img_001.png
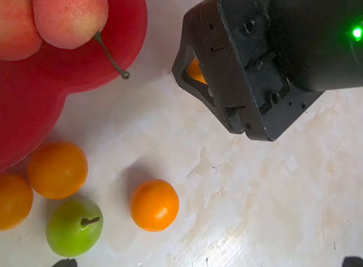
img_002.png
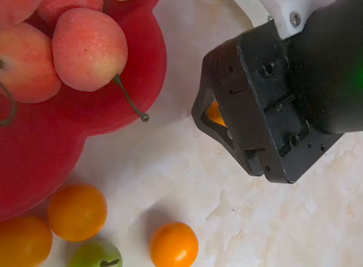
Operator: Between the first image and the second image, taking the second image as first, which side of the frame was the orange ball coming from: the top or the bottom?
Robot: the bottom
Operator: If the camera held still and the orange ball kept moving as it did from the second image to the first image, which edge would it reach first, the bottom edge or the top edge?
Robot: the top edge
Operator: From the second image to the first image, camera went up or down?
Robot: down
